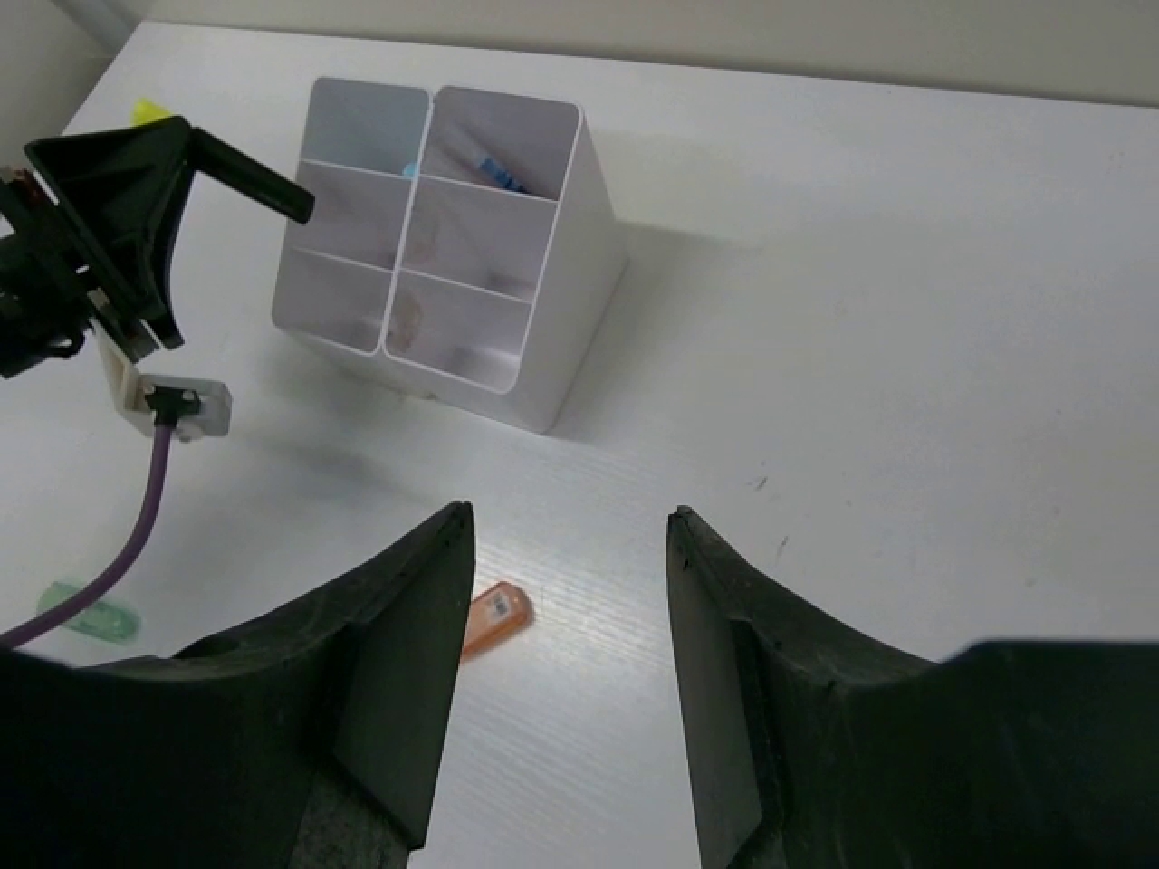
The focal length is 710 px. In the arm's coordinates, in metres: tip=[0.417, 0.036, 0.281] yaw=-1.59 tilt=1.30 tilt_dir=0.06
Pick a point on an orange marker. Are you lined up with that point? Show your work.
Orange marker: pixel (500, 611)
Where the gripper would land if it went straight down: (715, 657)
Offset right in the image ≈ -0.120 m
Offset up in the image ≈ 0.028 m
Image right, in the arm's axes = (cos(yaw), sin(yaw)) = (cos(-1.59), sin(-1.59)) = (-0.019, -1.000)
Image up, in the arm's axes = (-sin(yaw), cos(yaw)) = (1.000, -0.019)
Move = offset right × image right + offset up × image up = -0.120 × (-0.019, -1.000) + 0.028 × (1.000, -0.019) = (0.030, 0.119) m
Goal = tip + move = (0.417, 0.036) + (0.030, 0.119) = (0.447, 0.155) m
Length of the move = √(0.030² + 0.119²) = 0.123 m
Lined up (within 0.02 m)? 0.123 ≥ 0.02, so no
